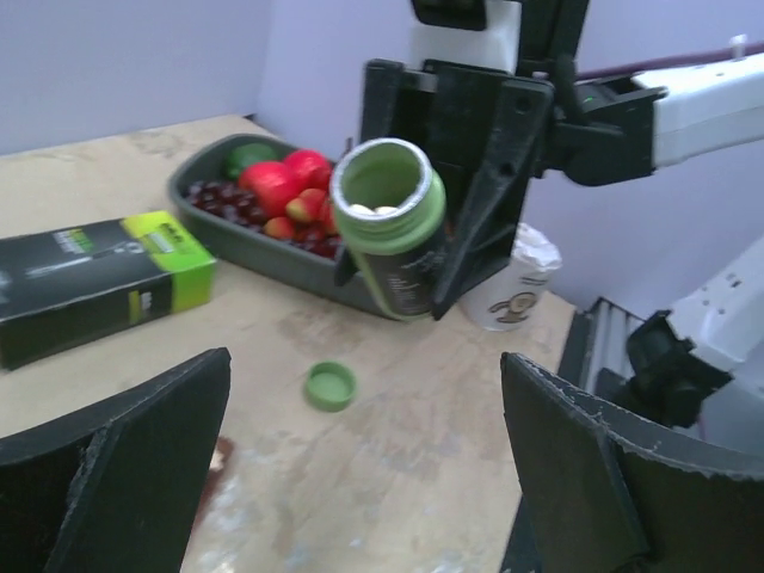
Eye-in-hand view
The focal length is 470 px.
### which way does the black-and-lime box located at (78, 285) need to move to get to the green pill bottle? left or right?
Right

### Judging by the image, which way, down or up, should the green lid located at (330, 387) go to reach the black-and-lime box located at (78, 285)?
Up

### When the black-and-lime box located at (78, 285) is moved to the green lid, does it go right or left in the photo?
Right

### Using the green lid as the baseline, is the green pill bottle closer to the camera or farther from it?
Closer

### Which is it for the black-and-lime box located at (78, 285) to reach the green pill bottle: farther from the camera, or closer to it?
Closer

